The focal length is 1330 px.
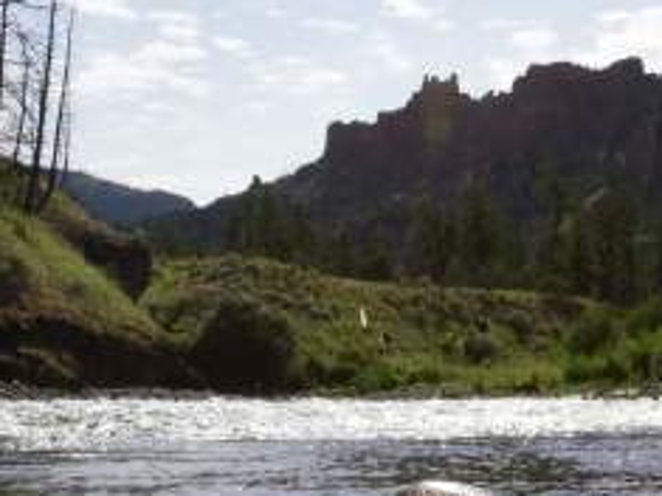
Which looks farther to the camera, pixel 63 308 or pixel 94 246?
pixel 94 246

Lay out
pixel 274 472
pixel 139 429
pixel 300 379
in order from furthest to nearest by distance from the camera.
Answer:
pixel 300 379, pixel 139 429, pixel 274 472

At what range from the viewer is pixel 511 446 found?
829 inches

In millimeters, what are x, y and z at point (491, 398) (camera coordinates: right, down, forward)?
(5172, 4832, 42585)

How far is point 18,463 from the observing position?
16.1 meters

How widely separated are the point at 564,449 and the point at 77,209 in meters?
41.9

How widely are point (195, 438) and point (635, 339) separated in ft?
104

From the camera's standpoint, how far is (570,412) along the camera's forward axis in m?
32.2

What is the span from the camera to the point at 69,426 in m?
22.8

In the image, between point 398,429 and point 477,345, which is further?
point 477,345

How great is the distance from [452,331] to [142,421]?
48.2 m

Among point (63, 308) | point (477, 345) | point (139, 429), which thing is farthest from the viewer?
point (477, 345)

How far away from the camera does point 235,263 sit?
223 feet

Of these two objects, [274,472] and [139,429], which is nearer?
[274,472]

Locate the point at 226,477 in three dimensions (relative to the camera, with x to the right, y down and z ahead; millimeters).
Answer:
(-1143, 2545, 14945)

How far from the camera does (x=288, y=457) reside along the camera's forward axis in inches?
707

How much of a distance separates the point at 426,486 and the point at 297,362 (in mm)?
35208

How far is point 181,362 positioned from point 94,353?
4.18 meters

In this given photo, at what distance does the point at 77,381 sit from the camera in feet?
116

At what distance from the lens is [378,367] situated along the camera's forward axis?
51.3 m

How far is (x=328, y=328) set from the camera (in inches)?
2377

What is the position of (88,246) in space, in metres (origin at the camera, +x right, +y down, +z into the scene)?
(-8.95, -0.06, 50.20)

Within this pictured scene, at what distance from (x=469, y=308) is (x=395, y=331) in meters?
12.2
